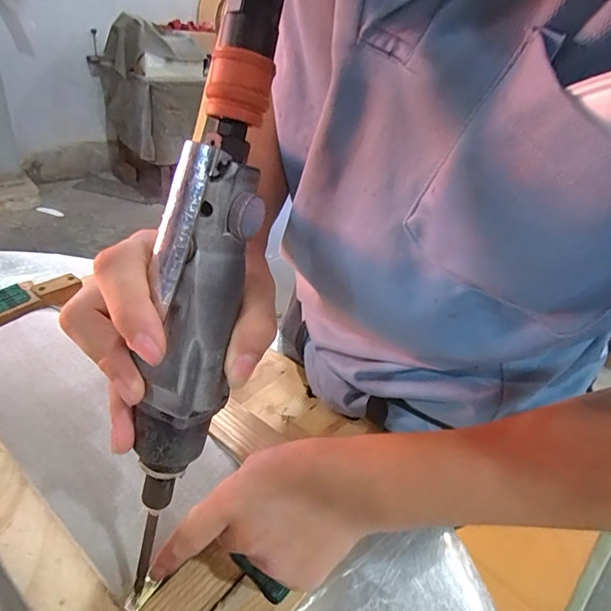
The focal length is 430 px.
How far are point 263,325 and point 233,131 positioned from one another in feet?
0.302

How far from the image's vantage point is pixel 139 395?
20.2 cm

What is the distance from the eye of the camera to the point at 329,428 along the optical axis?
48.4 centimetres

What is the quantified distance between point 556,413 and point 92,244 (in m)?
2.651

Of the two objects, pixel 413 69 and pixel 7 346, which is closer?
pixel 413 69

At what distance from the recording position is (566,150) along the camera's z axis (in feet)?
0.486

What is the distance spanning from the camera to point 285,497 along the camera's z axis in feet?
0.888

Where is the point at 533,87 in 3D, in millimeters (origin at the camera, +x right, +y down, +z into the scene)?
(71, -69, 151)

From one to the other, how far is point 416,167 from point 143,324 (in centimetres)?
14.5

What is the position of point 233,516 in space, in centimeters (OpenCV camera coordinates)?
(-4.6, 13.1, 26.0)

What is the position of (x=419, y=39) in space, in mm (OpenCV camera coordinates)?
(44, -107, 186)

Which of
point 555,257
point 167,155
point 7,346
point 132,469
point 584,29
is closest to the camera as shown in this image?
point 584,29

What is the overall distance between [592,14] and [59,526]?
13.40 inches

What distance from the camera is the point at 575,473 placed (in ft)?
0.805

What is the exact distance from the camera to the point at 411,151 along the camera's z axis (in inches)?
8.40

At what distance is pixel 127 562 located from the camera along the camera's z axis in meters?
0.291

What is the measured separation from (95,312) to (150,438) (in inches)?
2.83

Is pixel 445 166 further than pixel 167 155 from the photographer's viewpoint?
No

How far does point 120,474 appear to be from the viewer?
13.16 inches

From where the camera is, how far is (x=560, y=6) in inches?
5.96

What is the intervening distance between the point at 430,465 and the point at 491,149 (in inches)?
7.47

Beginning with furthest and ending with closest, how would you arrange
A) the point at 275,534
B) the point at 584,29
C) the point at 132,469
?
1. the point at 132,469
2. the point at 275,534
3. the point at 584,29
